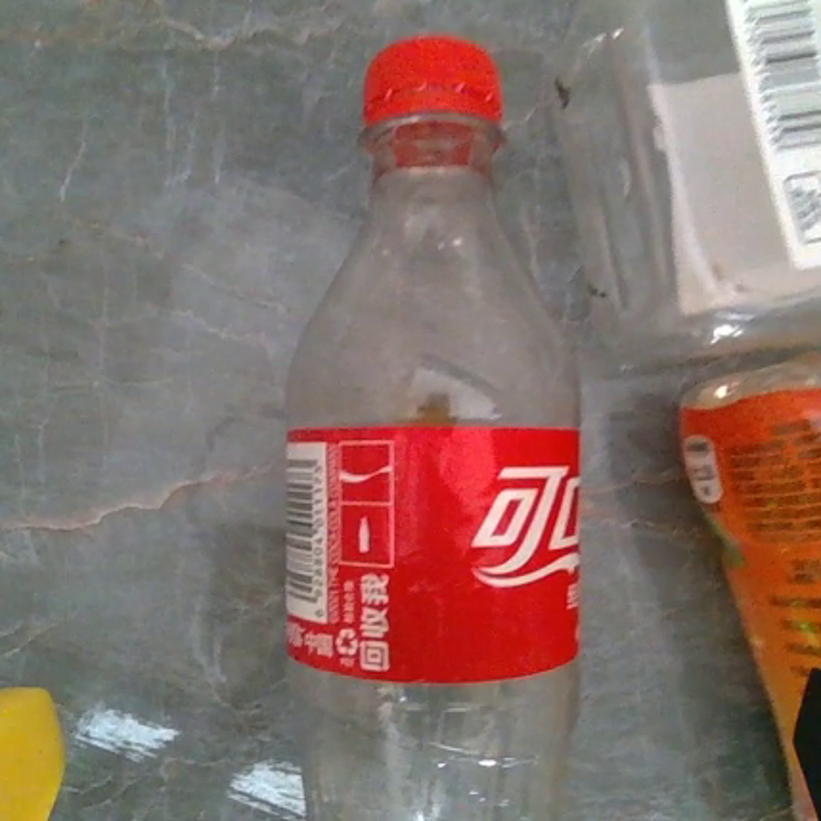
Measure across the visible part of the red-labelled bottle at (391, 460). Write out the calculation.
Actual size: about 5.8 cm
Endpoints: (286, 460), (578, 460)
Size in pixels = 578 - 286 = 292 px
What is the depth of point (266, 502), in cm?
19.3
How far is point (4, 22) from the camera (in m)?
0.193
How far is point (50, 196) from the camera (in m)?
0.192
